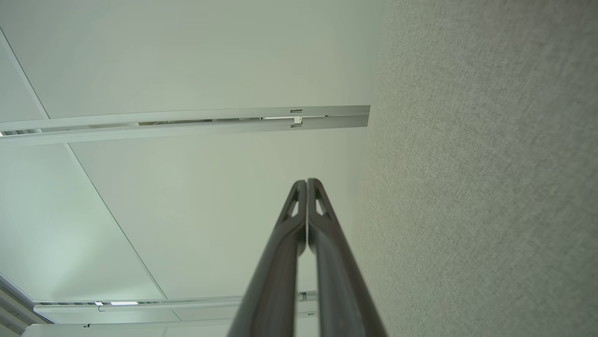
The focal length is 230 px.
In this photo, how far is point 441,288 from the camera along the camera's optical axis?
0.201 m

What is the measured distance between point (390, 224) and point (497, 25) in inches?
9.03

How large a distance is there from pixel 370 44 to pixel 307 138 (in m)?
0.323

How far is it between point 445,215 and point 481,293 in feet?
0.196

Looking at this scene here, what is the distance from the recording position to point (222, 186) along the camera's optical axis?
859 millimetres

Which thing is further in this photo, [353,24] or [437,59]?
[353,24]

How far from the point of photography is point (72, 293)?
122.5 cm

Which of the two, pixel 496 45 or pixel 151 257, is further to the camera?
pixel 151 257

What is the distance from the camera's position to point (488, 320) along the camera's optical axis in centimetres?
15.3

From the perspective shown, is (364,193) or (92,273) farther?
(92,273)

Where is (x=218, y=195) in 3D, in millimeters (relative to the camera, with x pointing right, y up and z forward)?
(-307, -112, 880)

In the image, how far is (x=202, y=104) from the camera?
69.2 cm

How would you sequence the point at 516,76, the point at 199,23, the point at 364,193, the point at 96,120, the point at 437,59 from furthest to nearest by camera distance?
1. the point at 96,120
2. the point at 199,23
3. the point at 364,193
4. the point at 437,59
5. the point at 516,76

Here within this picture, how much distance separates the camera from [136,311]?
130.7 cm

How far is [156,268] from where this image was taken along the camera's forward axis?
3.644ft

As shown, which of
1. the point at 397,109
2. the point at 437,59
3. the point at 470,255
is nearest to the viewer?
the point at 470,255

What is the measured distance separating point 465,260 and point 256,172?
719 mm

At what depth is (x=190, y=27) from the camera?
0.582m

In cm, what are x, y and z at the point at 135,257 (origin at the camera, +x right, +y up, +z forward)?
(-77.1, -43.1, 106.1)

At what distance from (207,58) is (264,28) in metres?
0.174

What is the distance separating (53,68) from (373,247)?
945 millimetres

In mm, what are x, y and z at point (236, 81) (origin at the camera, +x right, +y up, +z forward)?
(-179, 241, 659)

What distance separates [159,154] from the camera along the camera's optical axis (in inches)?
30.43
